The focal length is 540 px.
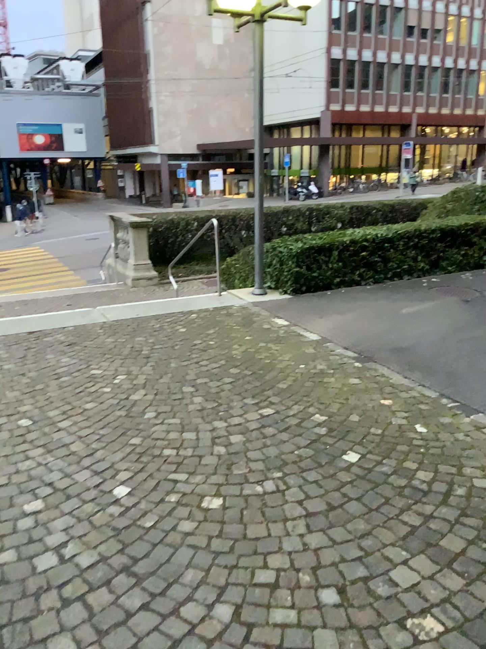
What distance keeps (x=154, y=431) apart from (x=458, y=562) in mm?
1811

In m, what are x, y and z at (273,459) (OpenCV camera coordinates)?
(0.17, 0.76, 2.90)

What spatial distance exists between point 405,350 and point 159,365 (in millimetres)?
2091

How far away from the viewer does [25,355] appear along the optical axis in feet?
15.2

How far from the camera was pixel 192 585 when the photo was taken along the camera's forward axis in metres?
2.02

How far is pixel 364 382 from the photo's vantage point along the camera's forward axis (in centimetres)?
393

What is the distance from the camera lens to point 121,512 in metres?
2.47

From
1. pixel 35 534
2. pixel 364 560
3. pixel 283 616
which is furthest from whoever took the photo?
pixel 35 534

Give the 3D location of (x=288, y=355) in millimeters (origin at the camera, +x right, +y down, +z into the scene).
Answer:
(395, 318, 4555)

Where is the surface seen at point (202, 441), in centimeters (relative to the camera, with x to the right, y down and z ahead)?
(-23, 72, 312)

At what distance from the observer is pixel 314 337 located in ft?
16.4

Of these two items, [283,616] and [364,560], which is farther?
[364,560]

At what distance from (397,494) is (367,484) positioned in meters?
0.15

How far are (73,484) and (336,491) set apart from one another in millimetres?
1308

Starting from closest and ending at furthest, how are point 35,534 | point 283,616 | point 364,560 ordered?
1. point 283,616
2. point 364,560
3. point 35,534

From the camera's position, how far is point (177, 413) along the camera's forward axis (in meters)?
3.49

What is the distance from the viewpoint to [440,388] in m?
3.84

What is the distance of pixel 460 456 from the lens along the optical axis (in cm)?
288

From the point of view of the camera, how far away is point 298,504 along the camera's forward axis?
8.18 feet

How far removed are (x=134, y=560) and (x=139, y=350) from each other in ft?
8.82

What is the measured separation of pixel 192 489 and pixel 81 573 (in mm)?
676
